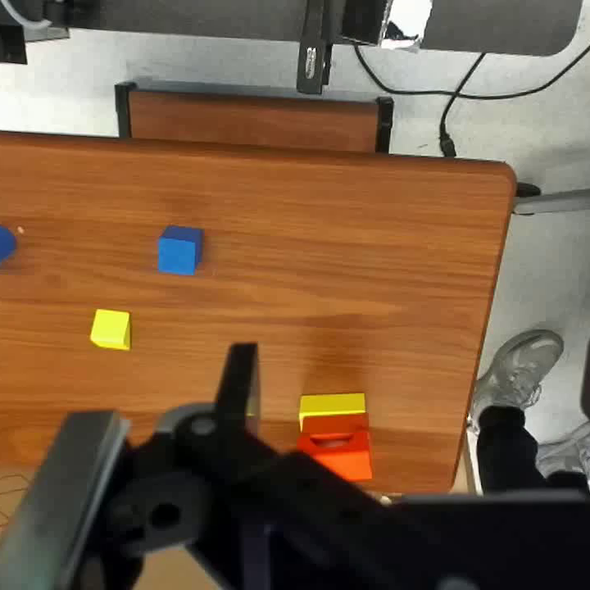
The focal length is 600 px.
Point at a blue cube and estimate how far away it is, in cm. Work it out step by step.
Location: (182, 238)
Edge pixels: (177, 274), (182, 227)
Size in the image = √((182 − 177)² + (274 − 227)²) = 47 px
True size ≈ 3.8 cm
Depth = focal length × true size ÷ size in the image = 600 × 3.8 ÷ 47 = 48.5 cm
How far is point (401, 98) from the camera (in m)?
1.172
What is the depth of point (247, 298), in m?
0.536
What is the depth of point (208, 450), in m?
0.106
